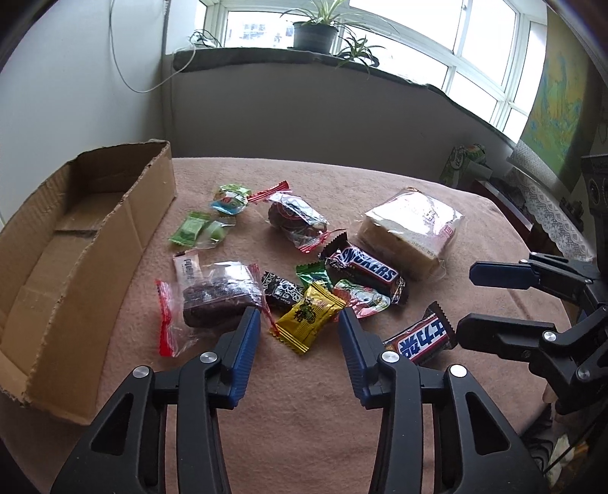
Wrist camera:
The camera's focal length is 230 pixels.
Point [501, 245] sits 28.2 cm from the camera.
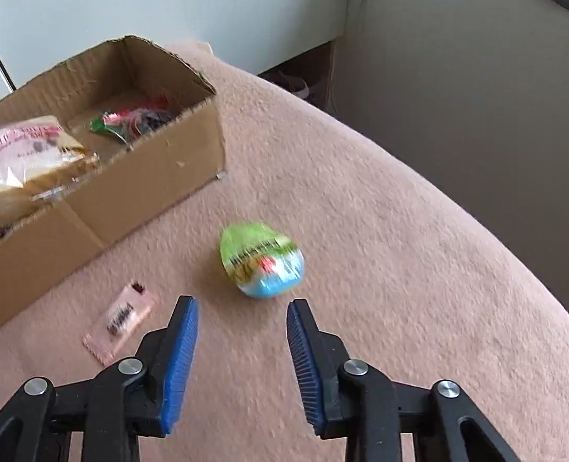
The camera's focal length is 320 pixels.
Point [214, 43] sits 39.4 cm from the camera.
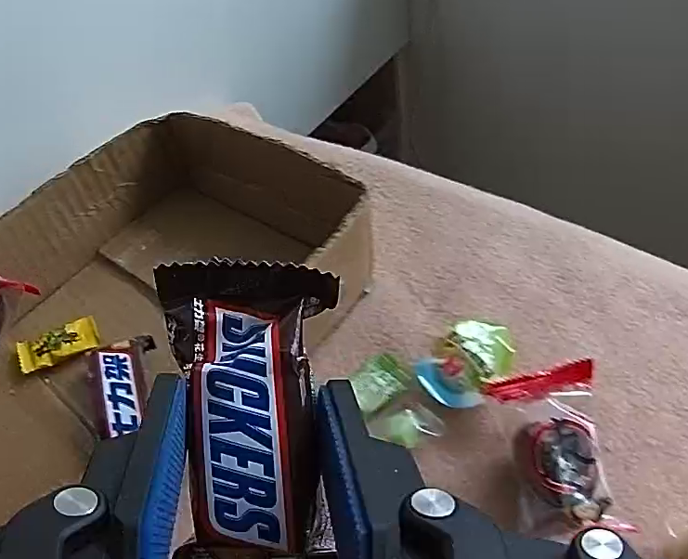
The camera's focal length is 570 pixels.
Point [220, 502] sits 10.3 cm from the camera.
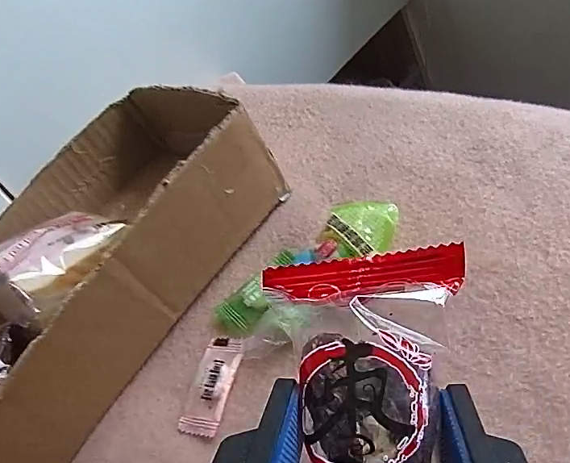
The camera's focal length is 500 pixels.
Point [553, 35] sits 59.1 cm from the camera.
